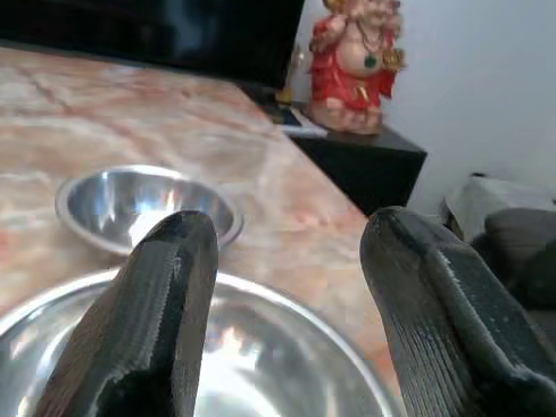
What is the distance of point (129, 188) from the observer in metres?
0.35

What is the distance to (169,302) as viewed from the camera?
0.209ft

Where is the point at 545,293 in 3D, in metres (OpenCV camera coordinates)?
(0.468, 0.149, 0.832)

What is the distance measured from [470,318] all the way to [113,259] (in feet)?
0.89

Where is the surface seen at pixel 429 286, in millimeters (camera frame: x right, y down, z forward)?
(23, 12, 71)

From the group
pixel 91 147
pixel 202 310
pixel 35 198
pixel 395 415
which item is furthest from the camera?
pixel 91 147

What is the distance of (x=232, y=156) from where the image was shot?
56.5 centimetres

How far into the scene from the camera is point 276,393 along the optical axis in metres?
0.23

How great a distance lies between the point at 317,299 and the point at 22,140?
0.35 metres

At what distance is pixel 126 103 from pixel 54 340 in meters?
0.51

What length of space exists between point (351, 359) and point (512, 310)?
170 mm

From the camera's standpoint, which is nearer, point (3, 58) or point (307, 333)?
point (307, 333)

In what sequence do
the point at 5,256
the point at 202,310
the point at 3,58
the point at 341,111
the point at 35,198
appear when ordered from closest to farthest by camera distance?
the point at 202,310 < the point at 5,256 < the point at 35,198 < the point at 3,58 < the point at 341,111

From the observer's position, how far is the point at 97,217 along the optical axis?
0.32m

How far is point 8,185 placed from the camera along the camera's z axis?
14.82 inches

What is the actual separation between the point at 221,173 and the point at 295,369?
308 millimetres

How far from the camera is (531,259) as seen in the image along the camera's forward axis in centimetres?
87.0

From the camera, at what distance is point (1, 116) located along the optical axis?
1.663 feet

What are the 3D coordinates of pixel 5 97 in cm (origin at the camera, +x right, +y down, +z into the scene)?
(-34.7, -14.2, 56.6)

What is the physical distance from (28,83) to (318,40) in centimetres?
93.6

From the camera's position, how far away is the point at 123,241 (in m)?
0.33

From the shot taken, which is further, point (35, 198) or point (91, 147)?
point (91, 147)

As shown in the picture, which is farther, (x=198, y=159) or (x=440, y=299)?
(x=198, y=159)
